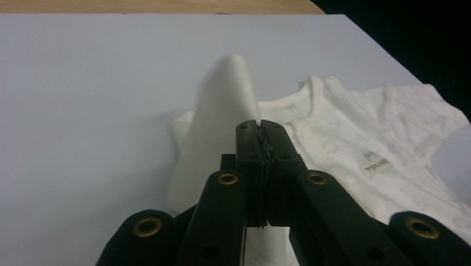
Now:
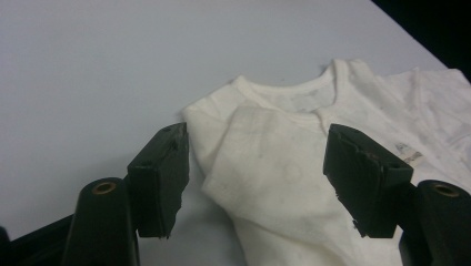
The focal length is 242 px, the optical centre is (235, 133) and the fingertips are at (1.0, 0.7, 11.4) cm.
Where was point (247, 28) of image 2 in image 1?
[233, 48]
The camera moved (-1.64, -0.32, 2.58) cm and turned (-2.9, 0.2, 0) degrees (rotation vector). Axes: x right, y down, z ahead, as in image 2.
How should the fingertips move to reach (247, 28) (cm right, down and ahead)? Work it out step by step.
Same point in image 1: (233, 48)
Lens distortion: small
With the camera's turn undone = (233, 48) rotated by (2.9, -0.2, 0) degrees = (232, 34)
Shift in x = 232 - 247 = -15 px
Pixels from centre = 232 - 235 = -3 px
Depth = (focal length × move right - pixels from centre × move ahead) / shift = (242 × (-1.64) - (-3) × 2.58) / (-15) = (-396.88 - (-7.74)) / (-15) = -389.14 / (-15) = 25.9 cm
Right of the camera = (x - centre x) × depth / focal length = (247 - 235) × 25.9 / 242 = 1.3 cm
Down from the camera = (y - centre y) × depth / focal length = (28 - 133) × 25.9 / 242 = -11.2 cm
From the fingertips = (right, down, depth) - fingertips = (1.3, -11.2, 25.9) - (1.0, 0.7, 11.4) = (0.3, -11.9, 14.5) cm
Between the fingers? no
